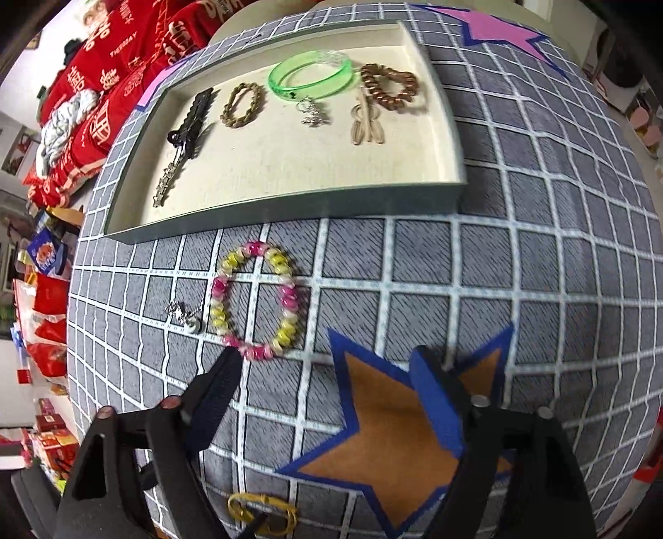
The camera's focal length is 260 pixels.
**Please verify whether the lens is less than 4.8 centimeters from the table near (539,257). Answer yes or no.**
No.

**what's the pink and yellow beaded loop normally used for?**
It's normally worn around the wrist as a bracelet.

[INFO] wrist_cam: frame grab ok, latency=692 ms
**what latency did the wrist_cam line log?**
692 ms

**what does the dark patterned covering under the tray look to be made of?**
Woven fabric

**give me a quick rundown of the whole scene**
A wide-angle view of a surface covered in dark grey checked fabric with star shapes, with a shallow tray of bracelets and small accessories at the back. A beaded bracelet, a small silver charm and a yellow band lie outside the tray, with black gripper fingers in the foreground. Red patterned fabric and assorted clutter show in the background on the left.

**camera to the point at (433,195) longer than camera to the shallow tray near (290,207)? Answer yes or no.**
No.

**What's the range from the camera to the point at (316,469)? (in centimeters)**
12.7

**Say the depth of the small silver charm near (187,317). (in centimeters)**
16.4

